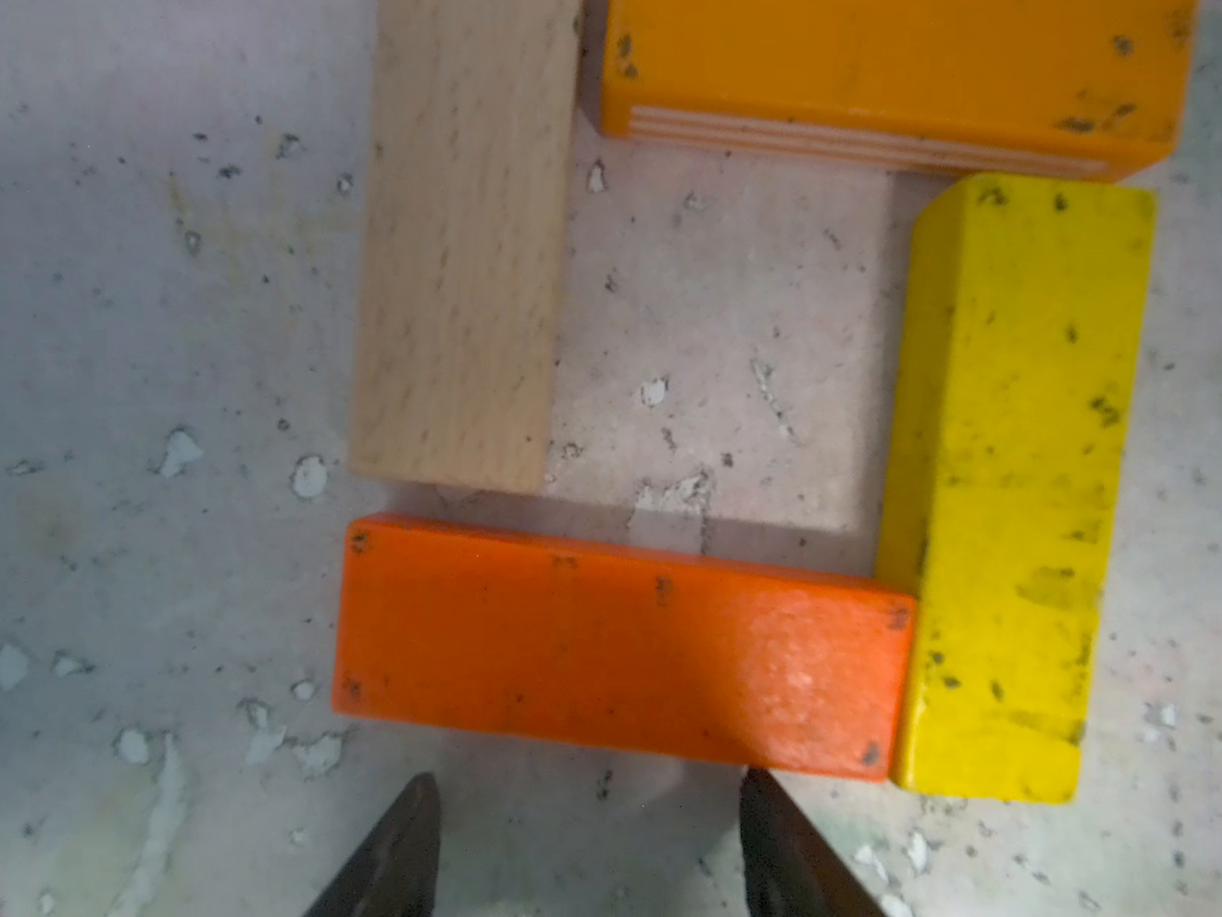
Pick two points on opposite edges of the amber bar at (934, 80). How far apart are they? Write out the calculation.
Actual span ≈ 8.7 cm
Edges: (602, 80), (1187, 80)
Span in the image = 1187 − 602 = 585 px
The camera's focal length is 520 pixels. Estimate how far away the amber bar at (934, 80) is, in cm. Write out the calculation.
Depth = focal length × actual span ÷ span in the image = 520 × 8.7 ÷ 585 = 7.7 cm
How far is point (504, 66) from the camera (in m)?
0.075
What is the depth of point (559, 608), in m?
0.081
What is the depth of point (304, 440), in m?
0.089
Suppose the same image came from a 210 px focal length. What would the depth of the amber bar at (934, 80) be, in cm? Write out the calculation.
Depth = focal length × actual span ÷ span in the image = 210 × 8.7 ÷ 585 = 3.1 cm
